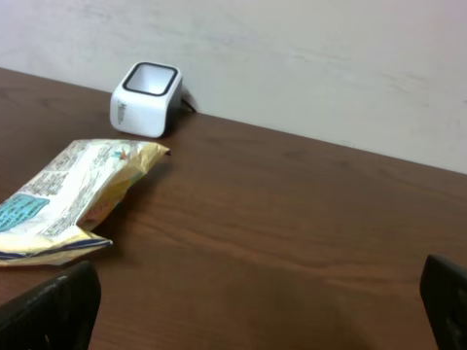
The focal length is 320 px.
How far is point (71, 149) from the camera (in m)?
0.367
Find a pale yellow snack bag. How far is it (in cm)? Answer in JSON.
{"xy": [31, 232], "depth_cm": 24.7}
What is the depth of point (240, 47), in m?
0.559
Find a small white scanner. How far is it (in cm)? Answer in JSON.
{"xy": [146, 97], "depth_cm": 48.2}
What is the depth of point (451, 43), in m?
0.509
